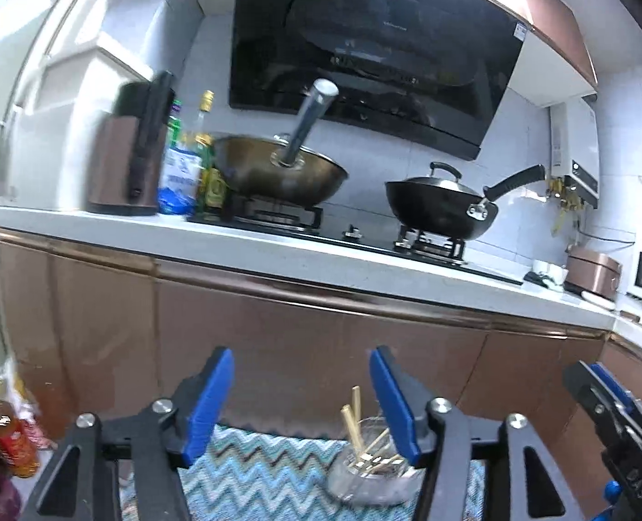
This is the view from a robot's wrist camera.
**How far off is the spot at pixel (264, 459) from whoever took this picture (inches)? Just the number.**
14

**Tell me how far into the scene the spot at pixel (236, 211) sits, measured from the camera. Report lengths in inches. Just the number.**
30

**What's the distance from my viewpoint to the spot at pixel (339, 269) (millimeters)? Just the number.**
379

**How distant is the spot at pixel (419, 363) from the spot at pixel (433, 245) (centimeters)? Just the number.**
37

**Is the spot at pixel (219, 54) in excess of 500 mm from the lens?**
Yep

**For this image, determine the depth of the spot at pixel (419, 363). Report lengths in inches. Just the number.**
17

